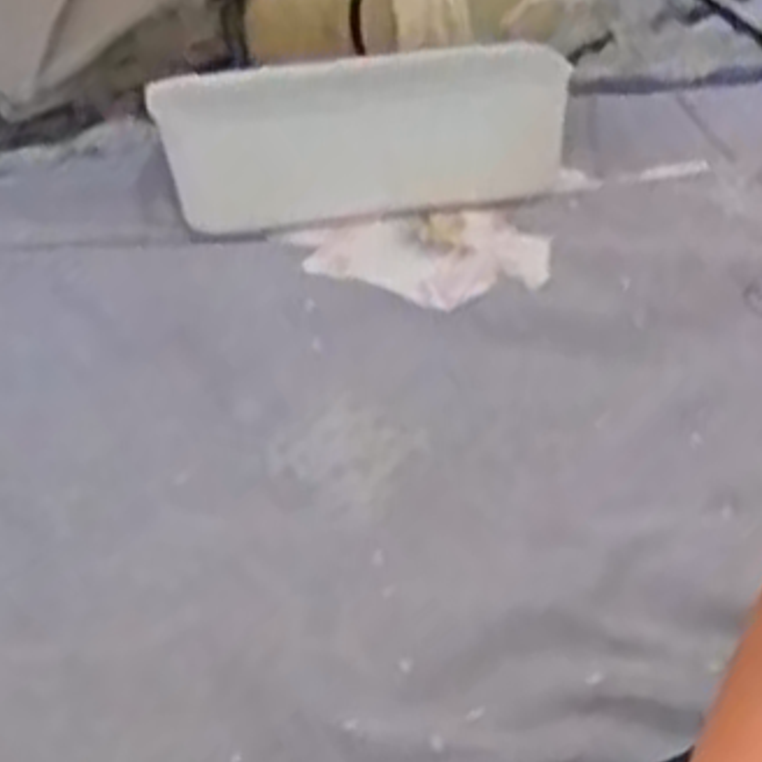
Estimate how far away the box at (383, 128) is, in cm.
87.6
